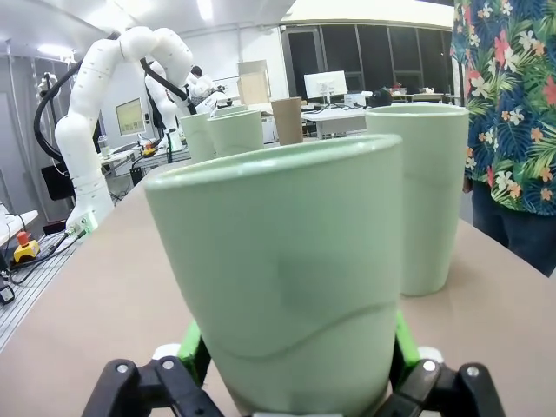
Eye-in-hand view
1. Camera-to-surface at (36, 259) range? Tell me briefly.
77 cm from the camera.
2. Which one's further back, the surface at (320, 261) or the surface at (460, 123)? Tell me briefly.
The surface at (460, 123) is farther.
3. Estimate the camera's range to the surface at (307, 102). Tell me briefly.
Roughly 495 cm from the viewpoint.
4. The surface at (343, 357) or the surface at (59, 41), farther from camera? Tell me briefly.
My answer is the surface at (59, 41).
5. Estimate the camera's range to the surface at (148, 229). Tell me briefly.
It's roughly 52 cm from the lens.
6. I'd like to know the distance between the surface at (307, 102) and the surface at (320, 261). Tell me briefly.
Somewhere around 530 cm.
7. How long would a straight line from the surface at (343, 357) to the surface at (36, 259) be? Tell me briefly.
Just about 104 cm.
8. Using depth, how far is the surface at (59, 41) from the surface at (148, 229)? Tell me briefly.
I'd say 522 cm.
